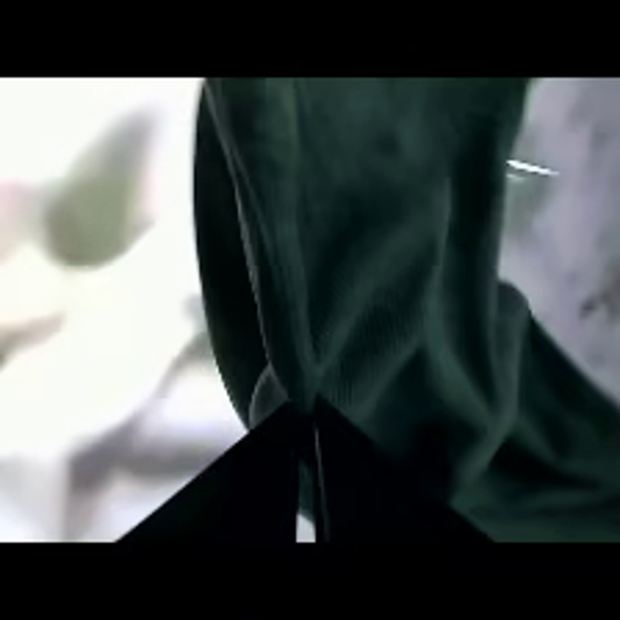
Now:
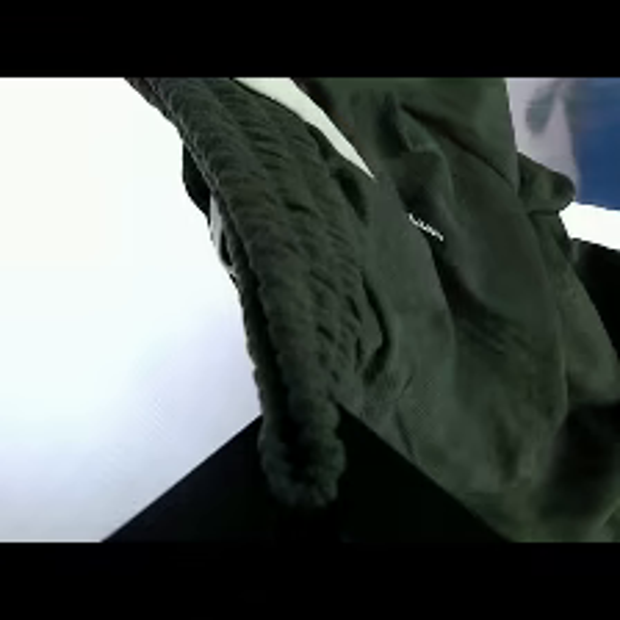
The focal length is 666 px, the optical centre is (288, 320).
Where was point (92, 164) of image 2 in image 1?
out of view
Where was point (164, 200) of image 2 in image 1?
out of view
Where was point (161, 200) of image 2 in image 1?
out of view
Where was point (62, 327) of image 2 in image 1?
out of view
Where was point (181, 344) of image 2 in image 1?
out of view
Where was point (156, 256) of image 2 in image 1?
out of view
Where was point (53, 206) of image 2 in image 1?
out of view
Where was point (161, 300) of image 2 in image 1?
out of view
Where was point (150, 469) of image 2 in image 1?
out of view
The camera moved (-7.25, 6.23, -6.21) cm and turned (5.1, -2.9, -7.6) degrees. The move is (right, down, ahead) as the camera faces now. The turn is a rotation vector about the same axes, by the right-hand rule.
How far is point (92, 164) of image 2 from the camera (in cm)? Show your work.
In image 1: out of view, so can't triangulate
Estimated depth ≈ 31.4 cm
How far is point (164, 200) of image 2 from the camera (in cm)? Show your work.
In image 1: out of view, so can't triangulate
Estimated depth ≈ 33.2 cm
